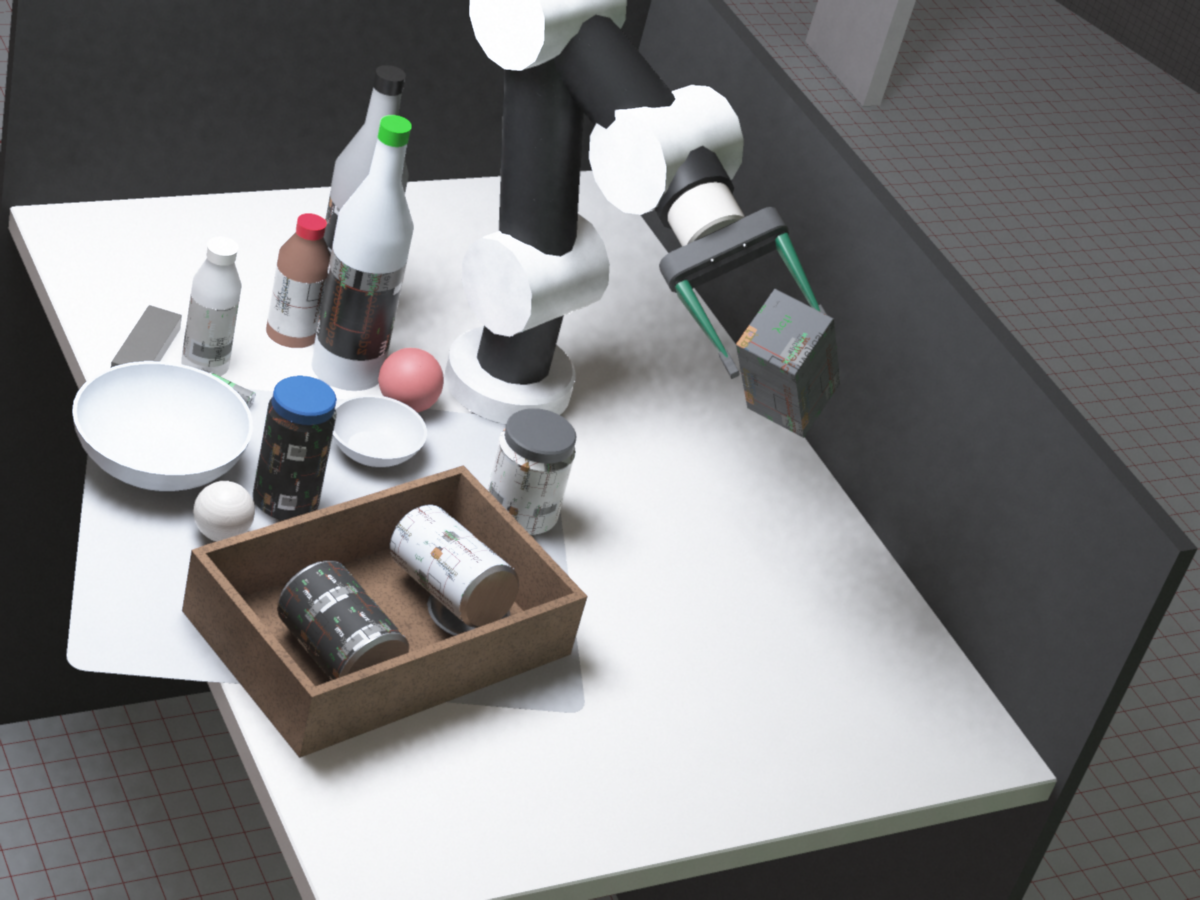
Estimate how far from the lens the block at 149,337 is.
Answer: 8.0 feet
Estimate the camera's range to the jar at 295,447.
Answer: 7.3 feet
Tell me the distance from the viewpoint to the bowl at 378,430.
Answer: 8.0 feet
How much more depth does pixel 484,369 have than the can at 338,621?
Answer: 1.3 feet
